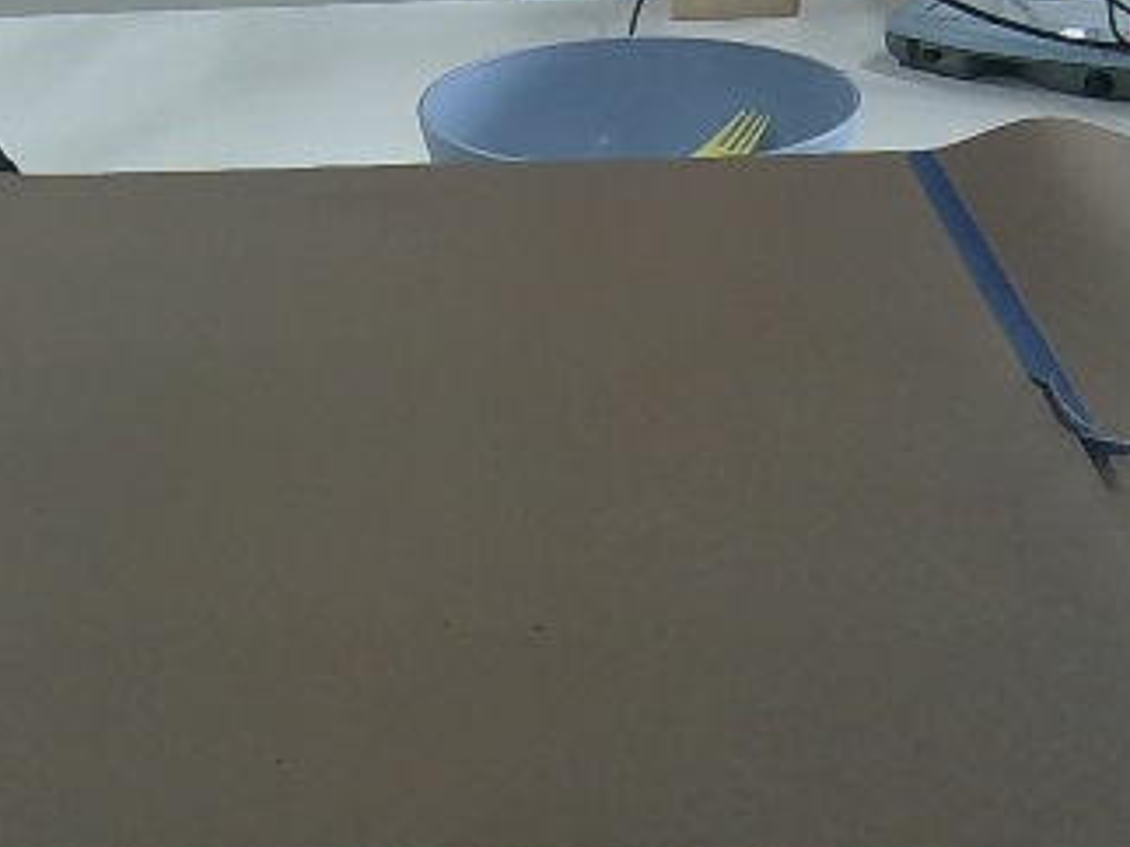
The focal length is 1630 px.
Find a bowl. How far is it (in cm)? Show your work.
Location: (610, 99)
Edges: (420, 104), (854, 90)
Size in pixels = √((854 - 420)² + (104 - 90)²) = 434 px
Actual size ≈ 19.5 cm
Distance from the camera = focal length × actual size / size in pixels = 1630 × 19.5 / 434 = 73.2 cm
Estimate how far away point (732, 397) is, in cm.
46.6
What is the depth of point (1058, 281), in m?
0.52
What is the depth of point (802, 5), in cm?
118.8
